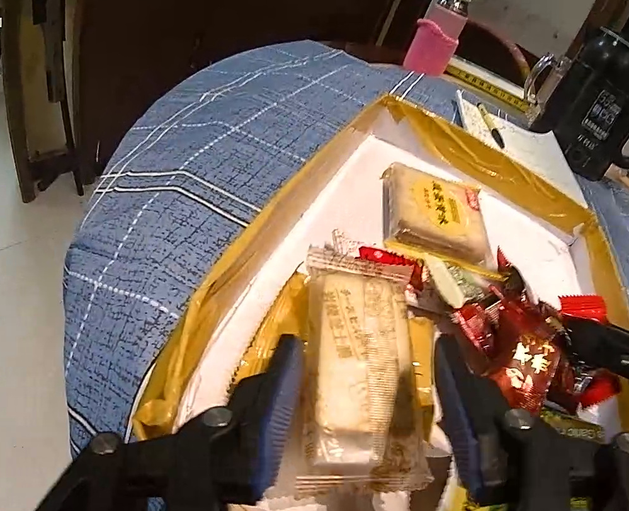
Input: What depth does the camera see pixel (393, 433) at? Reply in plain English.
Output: 11 centimeters, roughly.
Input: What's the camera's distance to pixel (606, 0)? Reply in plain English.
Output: That's 102 centimeters.
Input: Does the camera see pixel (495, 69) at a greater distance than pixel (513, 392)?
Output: Yes.
